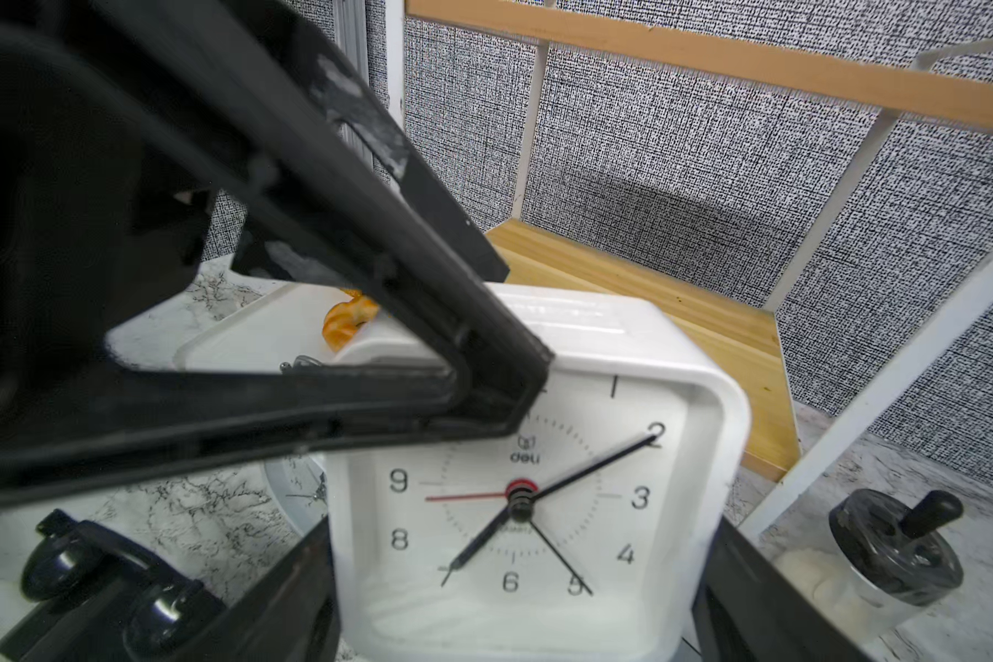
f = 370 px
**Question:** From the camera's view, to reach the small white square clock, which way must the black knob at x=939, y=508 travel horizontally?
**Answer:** Left

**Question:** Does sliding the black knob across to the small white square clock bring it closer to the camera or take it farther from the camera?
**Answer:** Closer

